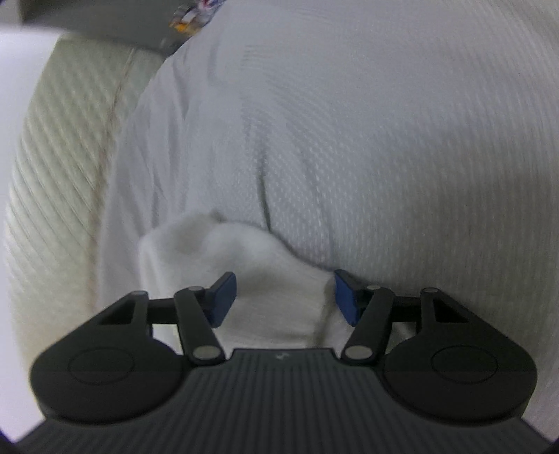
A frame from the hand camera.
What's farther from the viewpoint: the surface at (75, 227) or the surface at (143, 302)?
The surface at (75, 227) is more distant.
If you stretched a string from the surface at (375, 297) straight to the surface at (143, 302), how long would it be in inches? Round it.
Around 3 inches, point to point.
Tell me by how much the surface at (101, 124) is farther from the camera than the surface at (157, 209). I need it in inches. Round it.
The surface at (101, 124) is 9 inches farther back.
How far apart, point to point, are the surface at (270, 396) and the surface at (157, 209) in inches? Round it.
approx 16 inches
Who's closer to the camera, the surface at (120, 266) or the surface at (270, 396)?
The surface at (270, 396) is closest.
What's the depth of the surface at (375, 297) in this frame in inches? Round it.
The depth is 3 inches.
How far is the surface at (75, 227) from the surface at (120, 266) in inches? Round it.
I'd say 14 inches.
